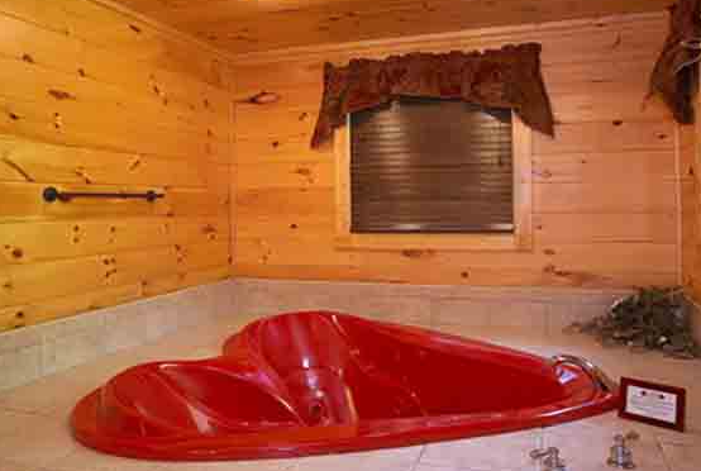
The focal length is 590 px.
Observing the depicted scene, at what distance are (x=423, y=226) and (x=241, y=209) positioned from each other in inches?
44.4

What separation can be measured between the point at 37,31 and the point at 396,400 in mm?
2158

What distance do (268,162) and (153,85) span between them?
2.89 feet

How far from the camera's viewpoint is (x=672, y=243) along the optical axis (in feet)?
9.79

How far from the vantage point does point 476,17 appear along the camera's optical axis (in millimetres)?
2924

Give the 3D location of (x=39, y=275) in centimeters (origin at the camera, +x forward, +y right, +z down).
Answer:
(226, -120, 15)

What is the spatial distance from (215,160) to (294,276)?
83cm

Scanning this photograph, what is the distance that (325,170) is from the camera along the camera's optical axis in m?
3.46

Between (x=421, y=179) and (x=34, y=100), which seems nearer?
(x=34, y=100)

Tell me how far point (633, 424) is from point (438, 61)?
6.80 feet

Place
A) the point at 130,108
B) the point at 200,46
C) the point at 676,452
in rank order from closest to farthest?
the point at 676,452 → the point at 130,108 → the point at 200,46

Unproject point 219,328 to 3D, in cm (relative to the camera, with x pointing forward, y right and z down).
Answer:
(315, -70, 49)

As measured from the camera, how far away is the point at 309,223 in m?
3.51

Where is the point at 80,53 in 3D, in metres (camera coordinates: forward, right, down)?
(2.43, -1.13, -0.76)

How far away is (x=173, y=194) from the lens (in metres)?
3.06

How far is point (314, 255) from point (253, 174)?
623mm

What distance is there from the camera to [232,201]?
363 centimetres

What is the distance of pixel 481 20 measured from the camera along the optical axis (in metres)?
2.99

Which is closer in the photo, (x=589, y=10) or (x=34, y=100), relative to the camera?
(x=34, y=100)

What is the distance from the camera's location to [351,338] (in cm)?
294

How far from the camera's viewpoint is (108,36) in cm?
259

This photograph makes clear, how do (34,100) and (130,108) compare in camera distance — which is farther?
(130,108)

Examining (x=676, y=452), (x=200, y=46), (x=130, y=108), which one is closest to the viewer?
(x=676, y=452)
